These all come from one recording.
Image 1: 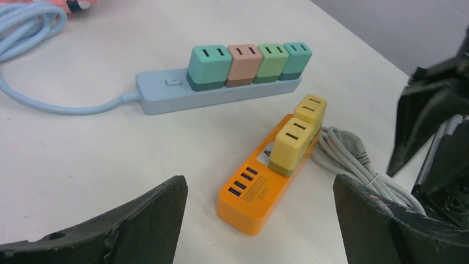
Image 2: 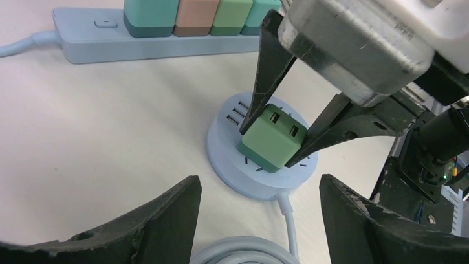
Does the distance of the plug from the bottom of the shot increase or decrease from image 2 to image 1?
Increase

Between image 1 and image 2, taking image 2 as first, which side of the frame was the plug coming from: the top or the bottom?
The bottom

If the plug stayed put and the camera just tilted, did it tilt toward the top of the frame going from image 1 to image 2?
Yes

